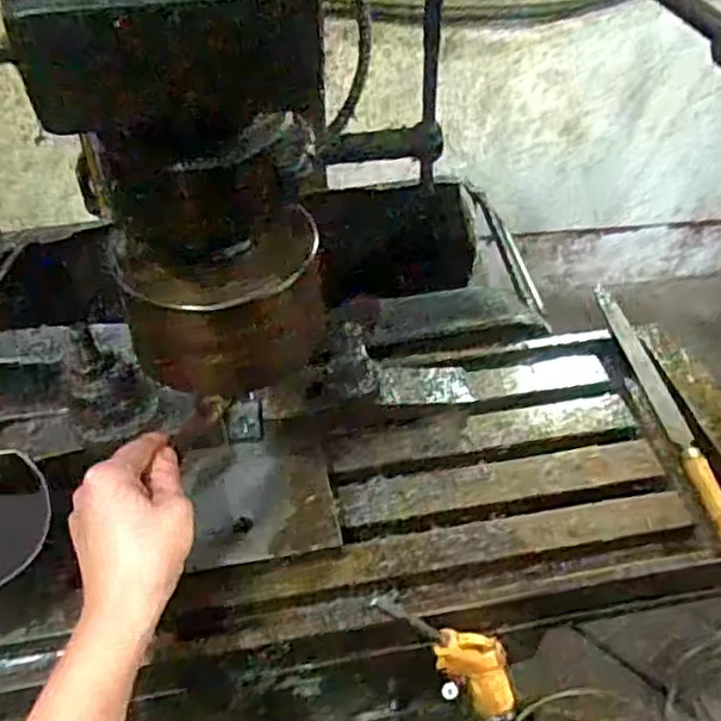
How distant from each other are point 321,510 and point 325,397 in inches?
3.60

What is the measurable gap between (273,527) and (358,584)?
7.0 cm

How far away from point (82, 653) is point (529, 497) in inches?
13.02

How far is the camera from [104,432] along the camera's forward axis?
52.5 cm

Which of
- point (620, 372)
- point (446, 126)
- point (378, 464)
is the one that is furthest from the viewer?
point (446, 126)

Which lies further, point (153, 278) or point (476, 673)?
point (476, 673)

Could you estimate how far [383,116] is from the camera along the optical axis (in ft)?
5.479

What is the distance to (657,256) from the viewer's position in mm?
2085

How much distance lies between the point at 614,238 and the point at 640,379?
5.006ft

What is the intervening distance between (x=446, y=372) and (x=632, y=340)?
18.9 centimetres

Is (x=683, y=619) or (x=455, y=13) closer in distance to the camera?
(x=683, y=619)

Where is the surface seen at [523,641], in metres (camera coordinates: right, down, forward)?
(0.120, 0.206, 0.552)

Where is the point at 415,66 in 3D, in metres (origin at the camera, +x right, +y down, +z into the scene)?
(0.114, -0.611, 1.587)

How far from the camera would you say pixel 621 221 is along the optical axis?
1.963m

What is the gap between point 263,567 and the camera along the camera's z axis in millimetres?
514

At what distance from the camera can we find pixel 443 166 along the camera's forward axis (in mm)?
1900

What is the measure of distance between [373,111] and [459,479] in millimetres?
1261

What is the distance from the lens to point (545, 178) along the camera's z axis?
1.881 metres

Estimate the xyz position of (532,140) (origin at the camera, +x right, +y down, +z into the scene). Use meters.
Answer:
(0.404, -0.518, 1.791)

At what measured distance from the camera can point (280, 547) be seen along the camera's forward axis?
1.708ft

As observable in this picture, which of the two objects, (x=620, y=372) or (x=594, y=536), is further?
(x=620, y=372)

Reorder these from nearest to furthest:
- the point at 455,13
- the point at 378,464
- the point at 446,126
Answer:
the point at 378,464
the point at 455,13
the point at 446,126

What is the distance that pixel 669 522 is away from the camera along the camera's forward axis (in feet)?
1.799
